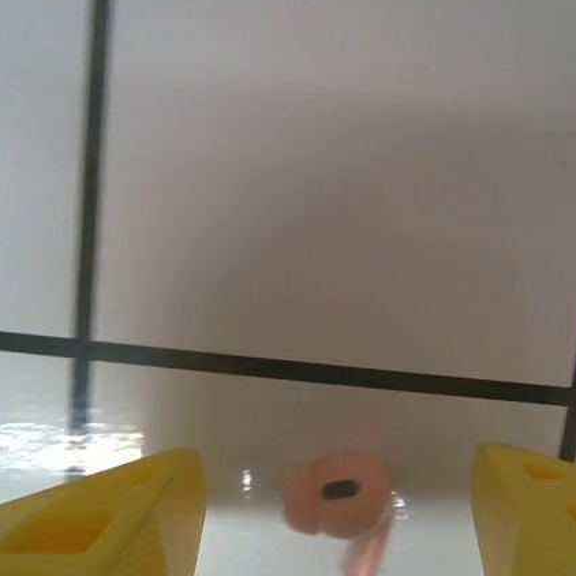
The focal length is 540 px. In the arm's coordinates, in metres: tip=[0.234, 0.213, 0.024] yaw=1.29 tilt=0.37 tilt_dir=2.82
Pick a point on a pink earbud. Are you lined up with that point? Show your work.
Pink earbud: pixel (335, 494)
Spot straight below the gripper: (336, 450)
Gap right in the picture ~ 0.000 m
Gap up in the picture ~ -0.006 m
Picture right, in the arm's axes = (cos(yaw), sin(yaw)) = (cos(1.29), sin(1.29)) = (0.277, 0.961)
Picture up, in the arm's axes = (-sin(yaw), cos(yaw)) = (-0.961, 0.277)
Move = gap right * picture right + gap up * picture up = 0.000 * (0.277, 0.961) + (-0.006) * (-0.961, 0.277) = (0.006, -0.002) m
Target = tip + move = (0.234, 0.213) + (0.006, -0.002) = (0.240, 0.211) m
Distance to move = sqrt(0.006**2 + (-0.002)**2) = 0.006 m
Lined up (within 0.02 m)? 0.006 < 0.02, so yes
